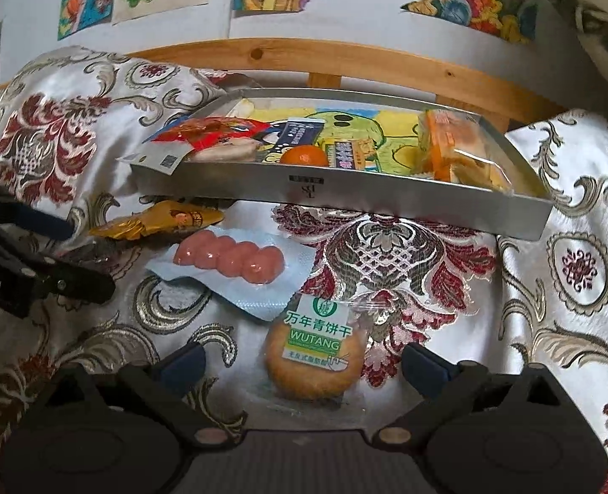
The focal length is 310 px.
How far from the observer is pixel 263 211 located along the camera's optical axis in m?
0.227

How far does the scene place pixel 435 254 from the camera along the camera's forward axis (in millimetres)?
189

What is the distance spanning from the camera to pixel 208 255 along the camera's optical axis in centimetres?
17.4

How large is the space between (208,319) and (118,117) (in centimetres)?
26.7

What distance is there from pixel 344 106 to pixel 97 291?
382mm

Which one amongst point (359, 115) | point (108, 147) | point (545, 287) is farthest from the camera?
point (359, 115)

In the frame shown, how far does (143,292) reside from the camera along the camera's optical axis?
168 millimetres

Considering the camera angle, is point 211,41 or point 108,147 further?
point 211,41

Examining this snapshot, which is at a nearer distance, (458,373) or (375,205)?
(458,373)

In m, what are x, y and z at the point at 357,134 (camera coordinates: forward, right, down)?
(0.346, 0.062, -0.131)

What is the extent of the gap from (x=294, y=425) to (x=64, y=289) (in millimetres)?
135

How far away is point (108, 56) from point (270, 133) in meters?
0.276

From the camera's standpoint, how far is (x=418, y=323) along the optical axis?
6.52 inches

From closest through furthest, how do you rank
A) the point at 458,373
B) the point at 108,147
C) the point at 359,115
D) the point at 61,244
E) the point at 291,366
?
the point at 458,373 → the point at 291,366 → the point at 61,244 → the point at 108,147 → the point at 359,115

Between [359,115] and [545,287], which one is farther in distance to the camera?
[359,115]

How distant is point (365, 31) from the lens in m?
0.419

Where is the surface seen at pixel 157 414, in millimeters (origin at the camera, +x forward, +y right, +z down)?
(59, -34, 38)

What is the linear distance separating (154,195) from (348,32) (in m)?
0.404

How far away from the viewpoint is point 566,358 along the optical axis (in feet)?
0.428

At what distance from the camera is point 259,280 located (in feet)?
0.539

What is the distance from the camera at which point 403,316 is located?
0.556 feet

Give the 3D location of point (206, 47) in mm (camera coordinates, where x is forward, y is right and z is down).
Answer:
(421, -159, -332)

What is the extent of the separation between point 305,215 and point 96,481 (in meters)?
0.204
